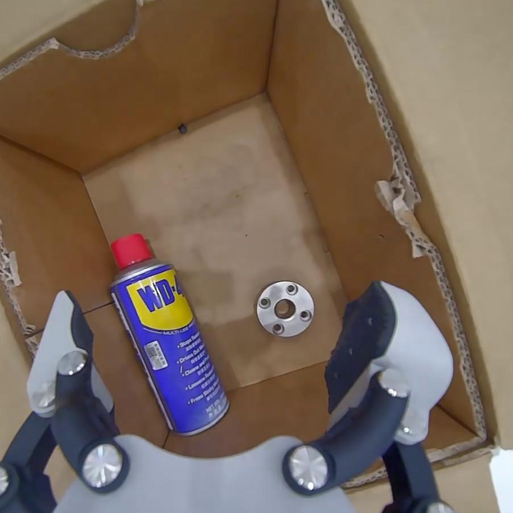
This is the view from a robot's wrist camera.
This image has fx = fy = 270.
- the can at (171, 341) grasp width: 6.2 cm
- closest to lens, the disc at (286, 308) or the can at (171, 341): The can
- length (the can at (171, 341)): 19.8 cm
